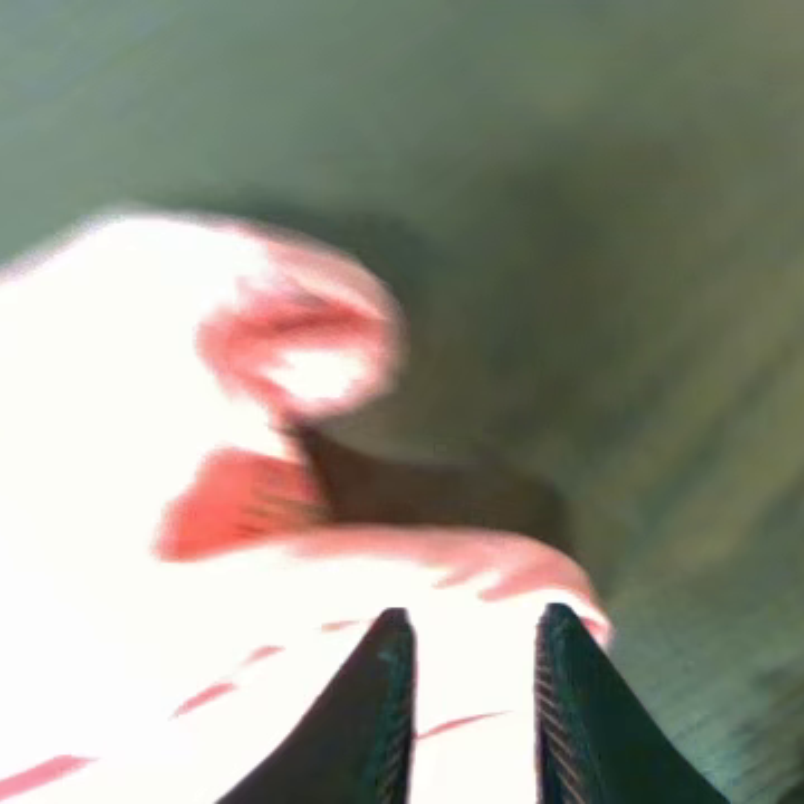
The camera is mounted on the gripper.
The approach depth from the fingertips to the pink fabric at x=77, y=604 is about 3 inches.
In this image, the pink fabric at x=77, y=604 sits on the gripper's left.
